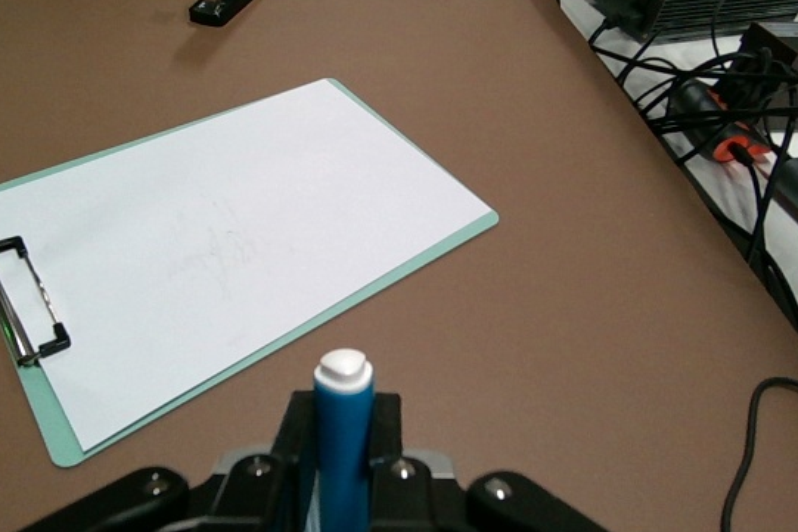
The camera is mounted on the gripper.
Q1. For my lab report, what is the width of the clipboard? Roughly is fine.
A1. 30 centimeters

Q2. Which of the blue marker or the clipboard is the shorter distance from the camera?
A2. the blue marker

